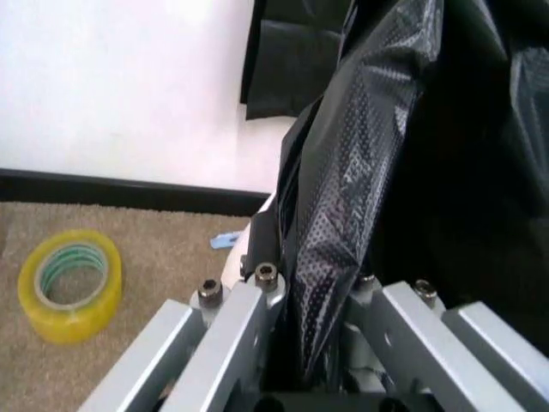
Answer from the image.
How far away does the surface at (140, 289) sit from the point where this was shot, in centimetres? ~44.9 centimetres.
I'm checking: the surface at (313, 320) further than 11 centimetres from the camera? No.
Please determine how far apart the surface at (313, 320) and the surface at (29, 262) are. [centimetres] ~45.4 centimetres.
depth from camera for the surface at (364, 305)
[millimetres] ~88 millimetres.
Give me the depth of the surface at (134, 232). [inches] ~19.5 inches.
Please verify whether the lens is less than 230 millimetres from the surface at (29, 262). No.
